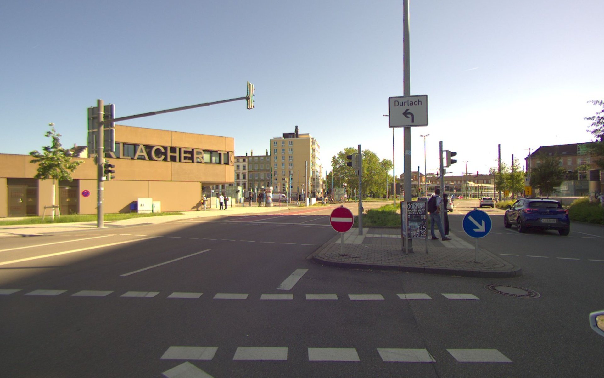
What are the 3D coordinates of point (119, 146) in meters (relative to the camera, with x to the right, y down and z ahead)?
(-16.28, -3.78, 27.28)

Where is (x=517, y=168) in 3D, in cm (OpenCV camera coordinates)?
(2642, -270, 3833)

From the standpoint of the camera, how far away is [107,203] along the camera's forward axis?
87.4 feet

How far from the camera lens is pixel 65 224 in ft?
49.5

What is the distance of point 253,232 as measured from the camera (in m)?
11.8

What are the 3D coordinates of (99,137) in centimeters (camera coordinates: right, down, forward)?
(-1028, -258, 1557)

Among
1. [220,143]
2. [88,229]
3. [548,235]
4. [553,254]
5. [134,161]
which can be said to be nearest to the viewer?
[553,254]

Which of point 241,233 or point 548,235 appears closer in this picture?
point 241,233

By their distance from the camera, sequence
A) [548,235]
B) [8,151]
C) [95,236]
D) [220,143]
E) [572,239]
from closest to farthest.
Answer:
[95,236], [572,239], [548,235], [8,151], [220,143]

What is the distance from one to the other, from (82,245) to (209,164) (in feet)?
79.0

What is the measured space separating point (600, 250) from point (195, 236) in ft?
40.7

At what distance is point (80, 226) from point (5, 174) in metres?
14.6

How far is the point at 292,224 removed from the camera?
1582cm

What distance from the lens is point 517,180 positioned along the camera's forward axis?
38.2m

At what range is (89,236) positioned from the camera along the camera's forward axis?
10.4m

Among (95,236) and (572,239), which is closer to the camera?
(95,236)

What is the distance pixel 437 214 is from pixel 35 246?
40.4ft

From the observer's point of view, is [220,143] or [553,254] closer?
[553,254]

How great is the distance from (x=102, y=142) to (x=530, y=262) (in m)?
18.4

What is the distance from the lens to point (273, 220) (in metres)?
17.3

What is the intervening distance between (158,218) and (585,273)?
19.3 meters

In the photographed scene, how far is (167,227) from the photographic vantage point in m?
13.1

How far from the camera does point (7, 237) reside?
10.6 m
